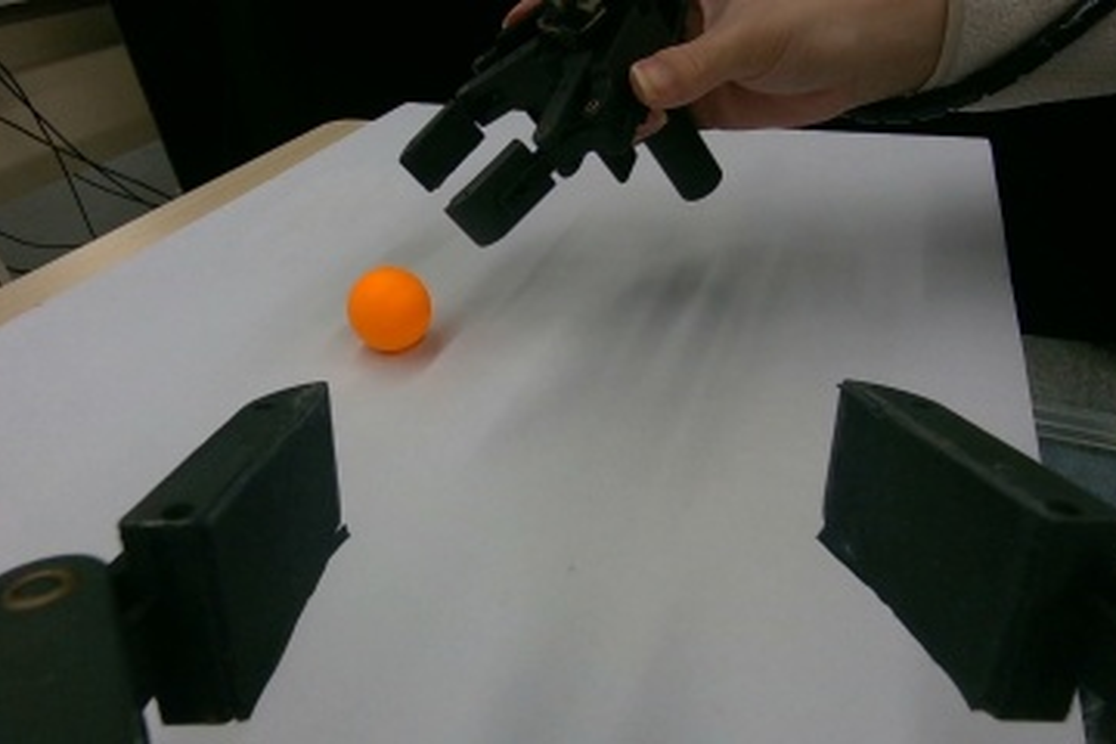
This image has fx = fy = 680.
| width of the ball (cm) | 3.9 |
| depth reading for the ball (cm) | 31.3 |
